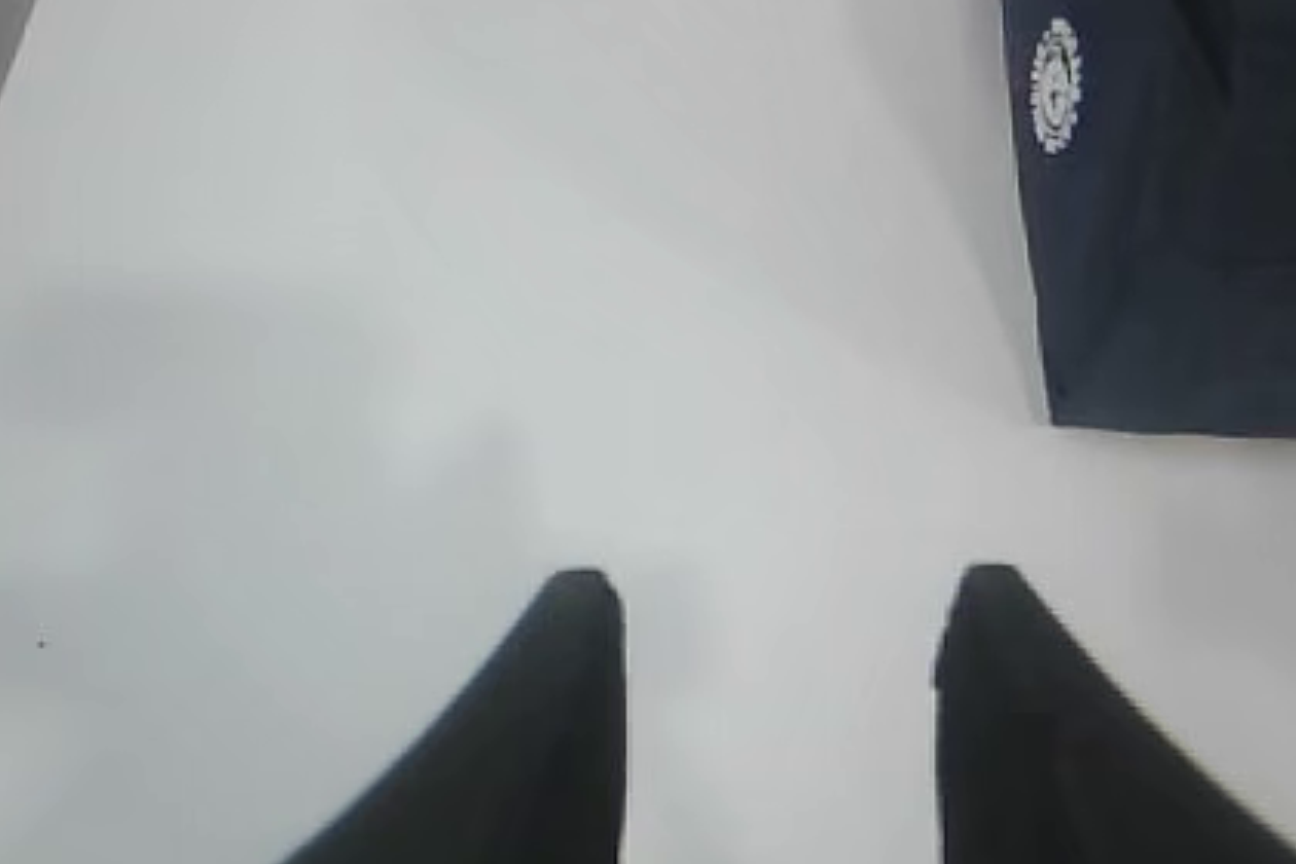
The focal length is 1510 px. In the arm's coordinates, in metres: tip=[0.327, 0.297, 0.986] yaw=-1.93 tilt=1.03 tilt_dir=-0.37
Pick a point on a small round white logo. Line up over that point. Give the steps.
Small round white logo: pixel (1056, 57)
Going straight down, the gripper lands: below the picture
Error right in the picture ≈ 0.076 m
Error up in the picture ≈ 0.240 m
Picture right, in the arm's axes = (cos(yaw), sin(yaw)) = (cos(-1.93), sin(-1.93)) = (-0.352, -0.936)
Picture up, in the arm's axes = (-sin(yaw), cos(yaw)) = (0.936, -0.352)
Move = error right × picture right + error up × picture up = 0.076 × (-0.352, -0.936) + 0.240 × (0.936, -0.352) = (0.198, -0.156) m
Goal = tip + move = (0.327, 0.297) + (0.198, -0.156) = (0.525, 0.141) m
Distance to move = √(0.198² + (-0.156)²) = 0.252 m
Lined up before moving (within 0.02 m)? 0.252 ≥ 0.02, so no
